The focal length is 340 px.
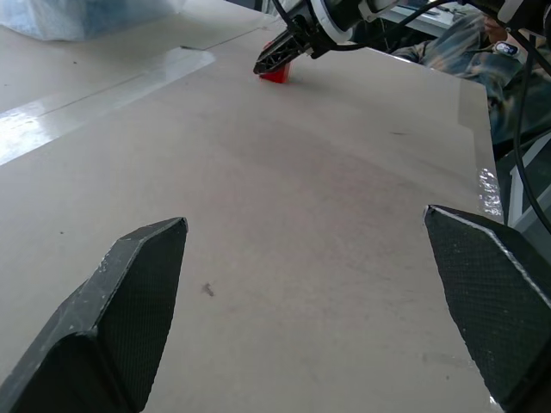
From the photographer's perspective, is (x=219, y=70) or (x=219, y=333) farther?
(x=219, y=70)

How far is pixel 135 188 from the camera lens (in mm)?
239

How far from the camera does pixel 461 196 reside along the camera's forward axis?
0.300 metres

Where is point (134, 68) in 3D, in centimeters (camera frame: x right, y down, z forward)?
(-15.8, -15.6, 37.7)

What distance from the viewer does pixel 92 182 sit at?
0.778 feet

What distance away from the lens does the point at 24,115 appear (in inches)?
11.14

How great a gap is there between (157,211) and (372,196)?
0.544 feet

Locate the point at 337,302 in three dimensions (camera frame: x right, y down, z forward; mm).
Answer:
(35, 55, 196)

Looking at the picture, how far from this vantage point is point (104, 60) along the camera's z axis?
37.9 centimetres

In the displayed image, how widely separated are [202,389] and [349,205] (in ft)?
0.545

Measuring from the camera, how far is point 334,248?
227 millimetres

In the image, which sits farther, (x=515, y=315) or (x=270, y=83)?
(x=270, y=83)

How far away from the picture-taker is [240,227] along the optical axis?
22.7 centimetres

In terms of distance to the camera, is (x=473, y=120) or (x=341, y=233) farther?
(x=473, y=120)

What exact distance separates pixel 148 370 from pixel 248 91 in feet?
1.144

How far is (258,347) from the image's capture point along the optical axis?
16.9 centimetres

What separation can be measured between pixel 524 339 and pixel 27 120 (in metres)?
0.347
